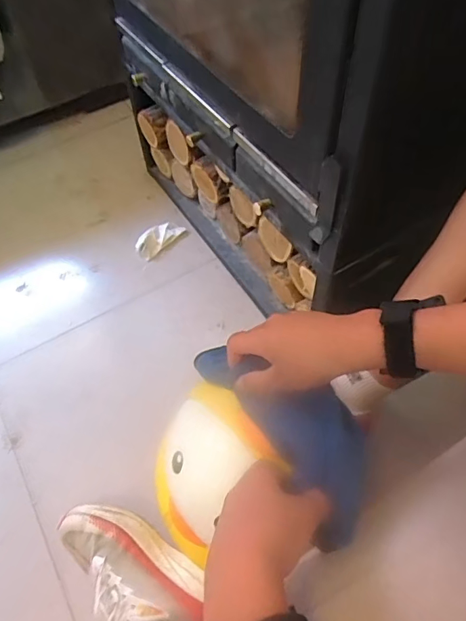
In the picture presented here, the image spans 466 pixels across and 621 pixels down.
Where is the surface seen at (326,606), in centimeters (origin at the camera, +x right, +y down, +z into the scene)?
(6.9, 22.0, 35.0)

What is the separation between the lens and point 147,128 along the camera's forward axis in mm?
1014

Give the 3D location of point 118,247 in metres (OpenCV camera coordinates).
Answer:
(-0.256, -0.139, 1.049)

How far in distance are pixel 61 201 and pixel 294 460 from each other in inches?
37.48

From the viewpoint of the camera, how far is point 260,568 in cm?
28.1

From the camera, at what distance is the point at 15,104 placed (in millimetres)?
1220

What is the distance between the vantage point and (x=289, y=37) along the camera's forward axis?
508mm

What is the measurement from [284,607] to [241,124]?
0.575 metres

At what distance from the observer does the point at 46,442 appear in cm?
84.7

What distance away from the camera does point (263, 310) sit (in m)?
0.974

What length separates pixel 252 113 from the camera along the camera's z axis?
0.619m

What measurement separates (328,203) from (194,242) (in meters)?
0.547

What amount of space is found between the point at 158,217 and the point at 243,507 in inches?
34.74

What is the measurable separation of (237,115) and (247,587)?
0.572 m

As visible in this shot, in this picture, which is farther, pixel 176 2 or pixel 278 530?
pixel 176 2

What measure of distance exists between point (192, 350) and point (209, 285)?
14.2cm

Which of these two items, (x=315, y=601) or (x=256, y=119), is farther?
(x=256, y=119)

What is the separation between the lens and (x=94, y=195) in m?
1.145

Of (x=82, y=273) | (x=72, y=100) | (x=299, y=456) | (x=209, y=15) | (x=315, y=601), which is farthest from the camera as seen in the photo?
(x=72, y=100)

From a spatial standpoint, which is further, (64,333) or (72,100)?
(72,100)

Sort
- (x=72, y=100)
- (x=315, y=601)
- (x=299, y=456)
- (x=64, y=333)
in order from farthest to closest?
(x=72, y=100) > (x=64, y=333) > (x=299, y=456) > (x=315, y=601)

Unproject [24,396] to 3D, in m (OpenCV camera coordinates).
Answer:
(-0.386, 0.159, 0.874)

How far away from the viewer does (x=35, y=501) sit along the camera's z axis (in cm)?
78.1
